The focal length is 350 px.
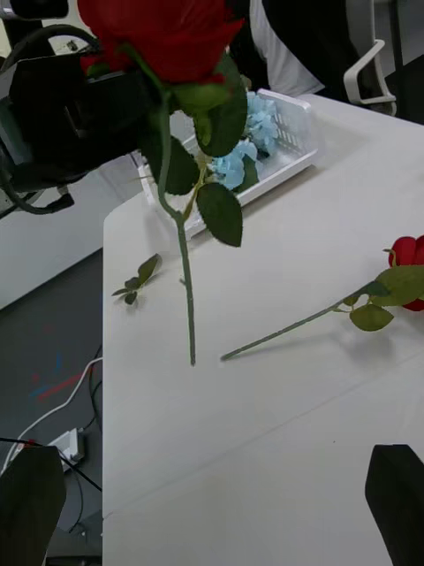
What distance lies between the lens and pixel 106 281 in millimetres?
807

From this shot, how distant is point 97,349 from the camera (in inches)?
75.98

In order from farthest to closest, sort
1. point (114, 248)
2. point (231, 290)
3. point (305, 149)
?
1. point (114, 248)
2. point (305, 149)
3. point (231, 290)

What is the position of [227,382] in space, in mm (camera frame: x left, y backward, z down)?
(-26, -463, 131)

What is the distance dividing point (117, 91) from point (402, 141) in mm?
639

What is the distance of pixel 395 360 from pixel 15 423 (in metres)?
1.985

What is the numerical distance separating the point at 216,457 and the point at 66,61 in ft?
1.304

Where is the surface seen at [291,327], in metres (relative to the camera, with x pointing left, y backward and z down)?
(-0.113, -0.471, 0.059)

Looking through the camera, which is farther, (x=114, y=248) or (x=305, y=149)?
(x=114, y=248)

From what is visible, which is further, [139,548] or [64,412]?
[64,412]

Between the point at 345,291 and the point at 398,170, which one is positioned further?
the point at 398,170

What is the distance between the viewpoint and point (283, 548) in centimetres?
31.2

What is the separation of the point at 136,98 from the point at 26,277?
2875 mm

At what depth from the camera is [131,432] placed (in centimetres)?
48.0

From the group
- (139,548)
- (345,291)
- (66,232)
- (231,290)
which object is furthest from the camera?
(66,232)

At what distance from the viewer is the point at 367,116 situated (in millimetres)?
774

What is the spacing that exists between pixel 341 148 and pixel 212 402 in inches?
23.27

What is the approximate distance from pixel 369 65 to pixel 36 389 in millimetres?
2187

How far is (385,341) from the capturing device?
40.0 centimetres

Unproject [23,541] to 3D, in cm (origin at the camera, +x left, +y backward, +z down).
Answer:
(4.4, -8.2, 6.1)

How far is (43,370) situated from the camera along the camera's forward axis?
201.7 cm

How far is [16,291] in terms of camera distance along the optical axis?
108.86 inches

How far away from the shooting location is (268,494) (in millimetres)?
348
